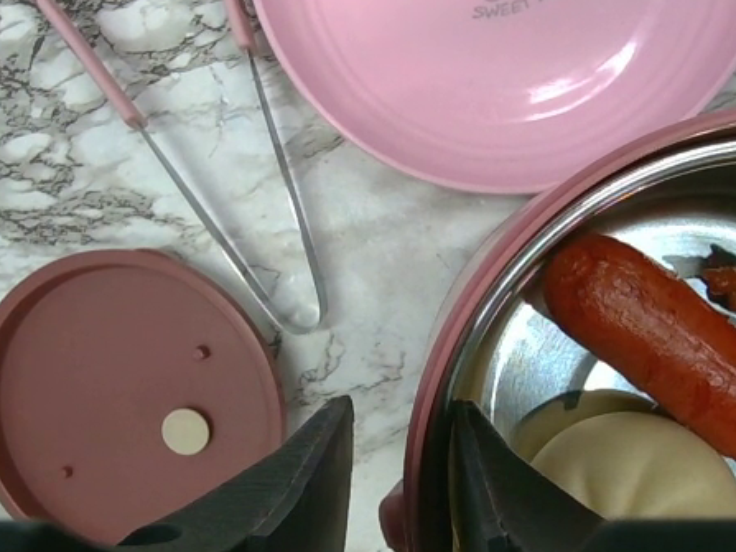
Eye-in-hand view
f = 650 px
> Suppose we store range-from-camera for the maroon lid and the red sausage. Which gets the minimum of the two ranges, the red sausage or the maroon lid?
the red sausage
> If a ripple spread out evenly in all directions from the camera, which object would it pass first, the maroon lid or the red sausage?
the red sausage
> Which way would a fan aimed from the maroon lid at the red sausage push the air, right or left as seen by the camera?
right
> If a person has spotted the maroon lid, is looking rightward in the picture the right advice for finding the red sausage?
yes
